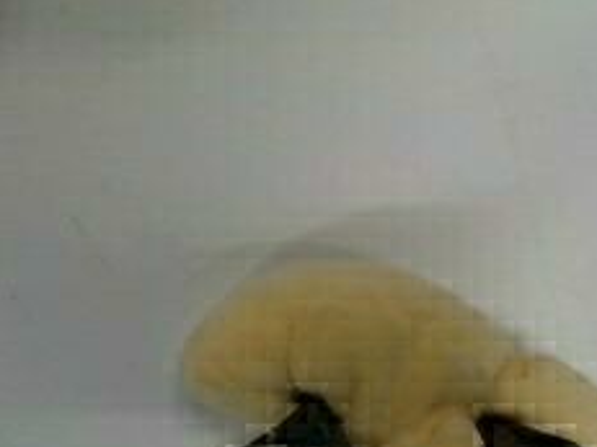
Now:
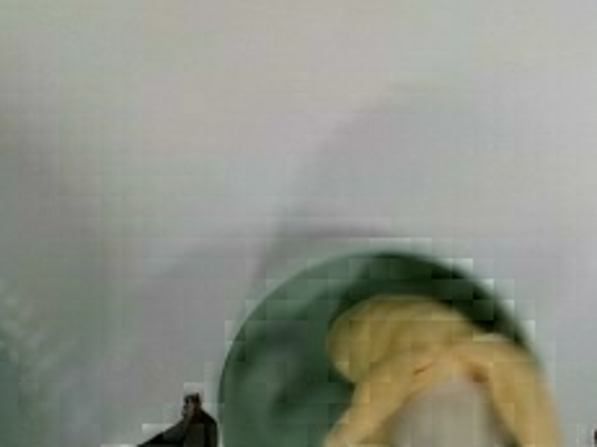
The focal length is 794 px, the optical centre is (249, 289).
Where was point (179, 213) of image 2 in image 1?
out of view
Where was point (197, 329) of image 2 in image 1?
out of view
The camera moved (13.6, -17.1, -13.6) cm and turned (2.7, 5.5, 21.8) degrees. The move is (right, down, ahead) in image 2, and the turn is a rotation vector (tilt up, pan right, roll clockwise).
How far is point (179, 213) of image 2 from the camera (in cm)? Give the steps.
Match in image 1: out of view, so can't triangulate
Depth ≈ 33.3 cm
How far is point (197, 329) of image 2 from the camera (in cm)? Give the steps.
Match in image 1: out of view, so can't triangulate
Depth ≈ 33.1 cm
